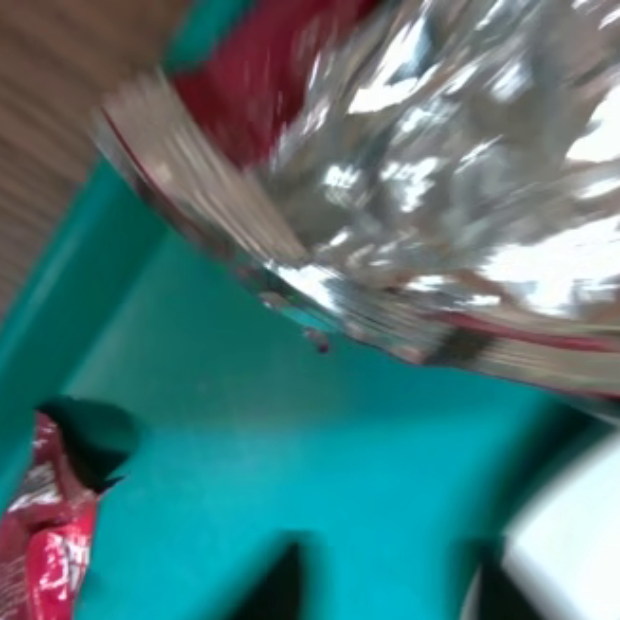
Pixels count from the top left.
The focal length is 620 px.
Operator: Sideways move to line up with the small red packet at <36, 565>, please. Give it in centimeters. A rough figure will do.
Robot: Roughly 9 centimetres to the left for the small red packet at <36, 565>.
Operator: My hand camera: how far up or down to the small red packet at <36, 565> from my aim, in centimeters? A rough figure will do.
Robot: Moving 5 centimetres down aligns it.
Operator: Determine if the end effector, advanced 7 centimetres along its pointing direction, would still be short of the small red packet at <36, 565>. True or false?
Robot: False.
